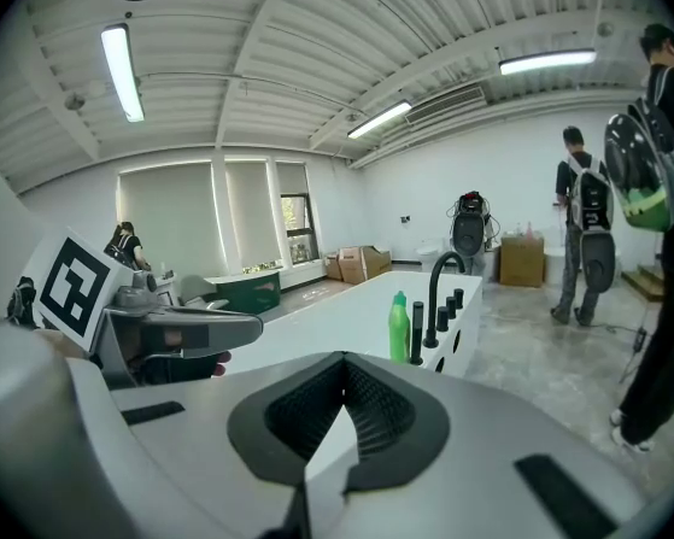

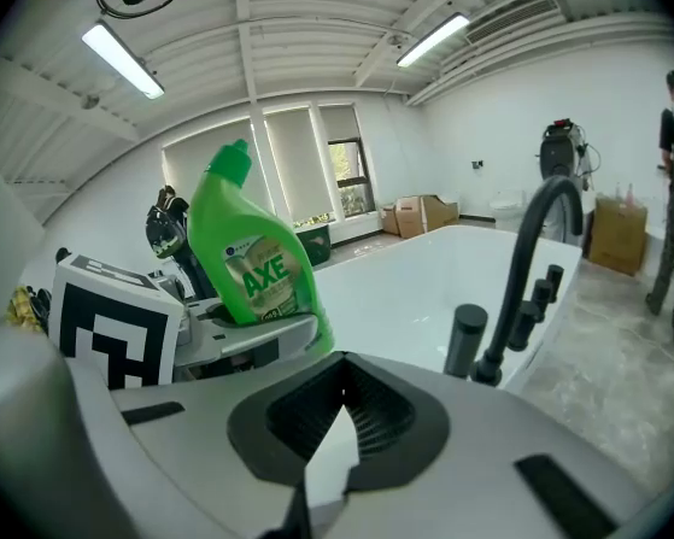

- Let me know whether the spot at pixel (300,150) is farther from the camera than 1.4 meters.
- Yes
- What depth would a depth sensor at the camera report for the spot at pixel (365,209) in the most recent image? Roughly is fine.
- It's about 3.5 meters away.
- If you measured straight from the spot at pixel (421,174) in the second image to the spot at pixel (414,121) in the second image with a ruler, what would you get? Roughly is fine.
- Around 1.1 meters, point to point.
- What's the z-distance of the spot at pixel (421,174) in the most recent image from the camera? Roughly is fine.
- About 3.2 meters.
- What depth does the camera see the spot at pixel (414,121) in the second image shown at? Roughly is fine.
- Around 2.8 meters.
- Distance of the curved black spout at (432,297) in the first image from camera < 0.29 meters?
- No
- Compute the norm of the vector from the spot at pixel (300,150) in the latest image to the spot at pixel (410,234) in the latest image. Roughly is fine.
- Somewhere around 2.2 meters.
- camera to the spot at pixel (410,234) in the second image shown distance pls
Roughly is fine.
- Roughly 2.5 meters from the viewpoint.
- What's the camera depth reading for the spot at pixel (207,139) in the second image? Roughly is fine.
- Its depth is about 2.1 meters.
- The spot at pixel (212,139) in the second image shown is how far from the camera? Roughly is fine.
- About 2.1 meters.
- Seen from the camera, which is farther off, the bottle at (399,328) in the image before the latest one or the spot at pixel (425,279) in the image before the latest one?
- The spot at pixel (425,279) in the image before the latest one, it's more distant.
